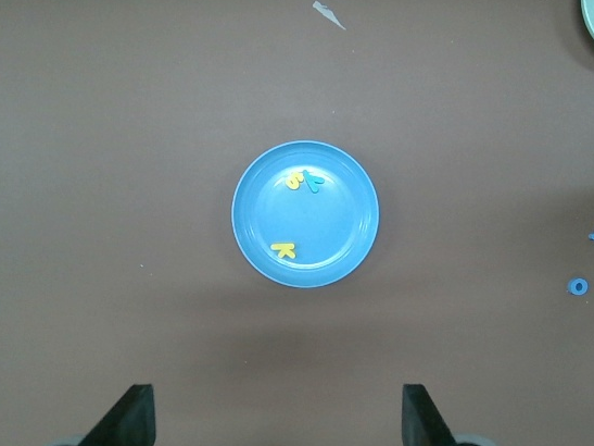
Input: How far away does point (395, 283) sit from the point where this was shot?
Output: 59.5 cm.
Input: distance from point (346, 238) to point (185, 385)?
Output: 31.7 cm.
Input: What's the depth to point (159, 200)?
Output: 58.8 cm.
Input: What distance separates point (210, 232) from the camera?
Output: 59.1 cm.
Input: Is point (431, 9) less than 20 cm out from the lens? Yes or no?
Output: No.
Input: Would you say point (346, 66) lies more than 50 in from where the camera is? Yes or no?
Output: No.
